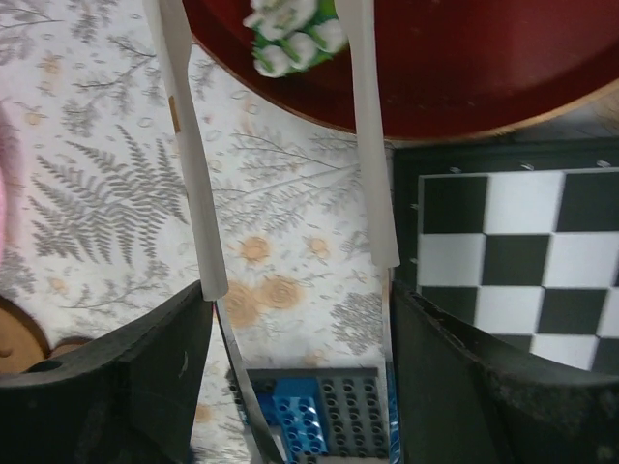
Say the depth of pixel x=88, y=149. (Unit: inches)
It's 11.0 in away.
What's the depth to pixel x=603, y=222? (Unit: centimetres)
Roughly 22.4 cm.
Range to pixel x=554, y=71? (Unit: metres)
Looks like 0.209 m.
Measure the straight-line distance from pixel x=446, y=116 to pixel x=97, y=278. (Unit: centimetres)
roughly 28.5 cm
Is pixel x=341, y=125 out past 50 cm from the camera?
nope
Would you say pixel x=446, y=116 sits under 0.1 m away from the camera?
nope
